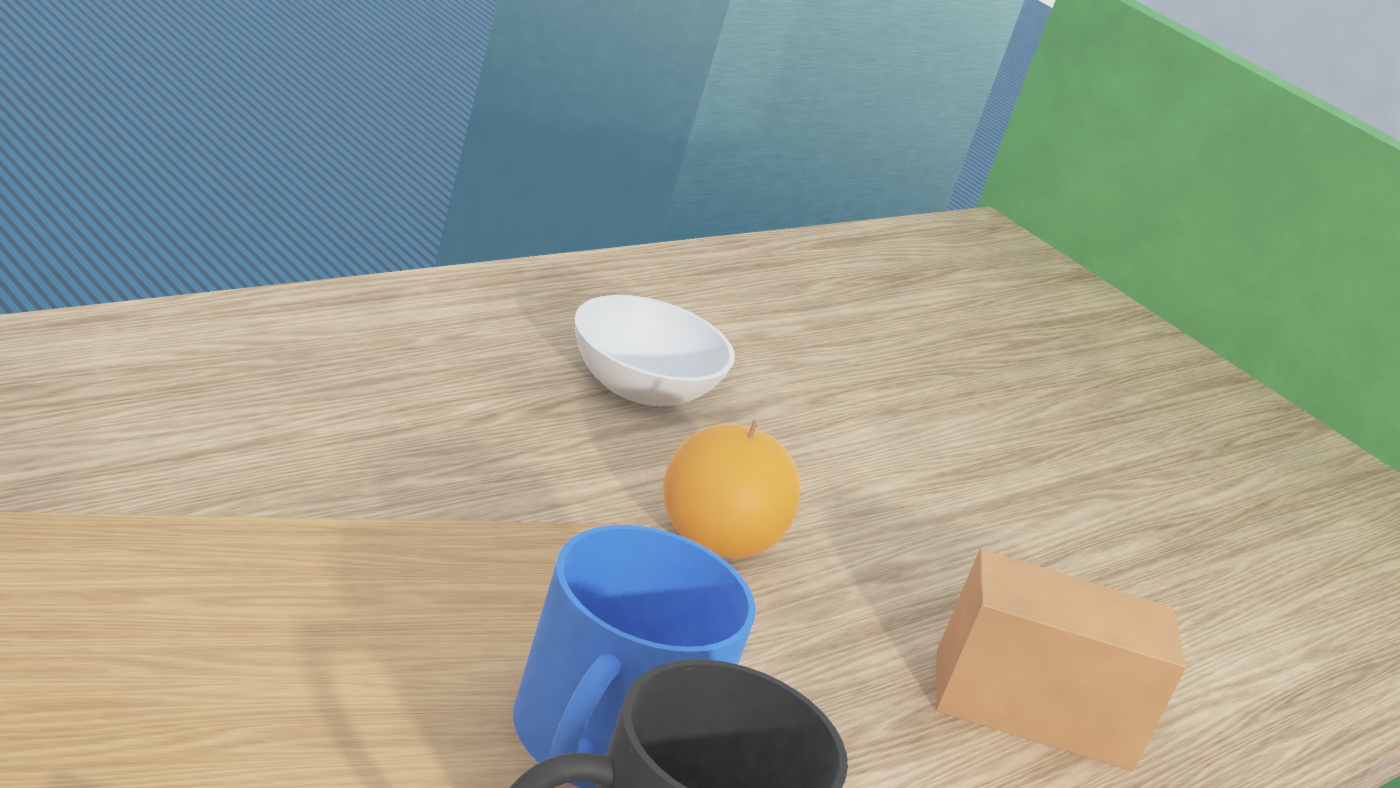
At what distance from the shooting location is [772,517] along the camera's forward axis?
934 mm

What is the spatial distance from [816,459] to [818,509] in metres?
0.053

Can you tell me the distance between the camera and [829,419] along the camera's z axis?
1123mm

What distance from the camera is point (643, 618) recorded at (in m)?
0.840

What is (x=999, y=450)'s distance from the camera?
3.772 ft

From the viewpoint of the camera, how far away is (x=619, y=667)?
752 millimetres

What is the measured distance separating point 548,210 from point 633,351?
1165 millimetres

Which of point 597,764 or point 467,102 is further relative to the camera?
point 467,102

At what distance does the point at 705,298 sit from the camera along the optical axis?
1.217 meters

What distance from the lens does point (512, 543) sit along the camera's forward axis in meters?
0.922

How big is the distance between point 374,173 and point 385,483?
2.647m

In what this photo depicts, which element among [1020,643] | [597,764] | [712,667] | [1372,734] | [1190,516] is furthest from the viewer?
[1190,516]

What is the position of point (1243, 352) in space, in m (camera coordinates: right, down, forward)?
(0.385, -0.029, 1.359)

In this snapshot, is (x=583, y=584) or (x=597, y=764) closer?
(x=597, y=764)

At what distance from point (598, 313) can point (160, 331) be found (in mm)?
245

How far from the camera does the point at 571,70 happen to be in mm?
2189

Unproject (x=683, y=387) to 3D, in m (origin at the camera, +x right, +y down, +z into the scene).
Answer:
(-0.009, -0.004, 1.047)
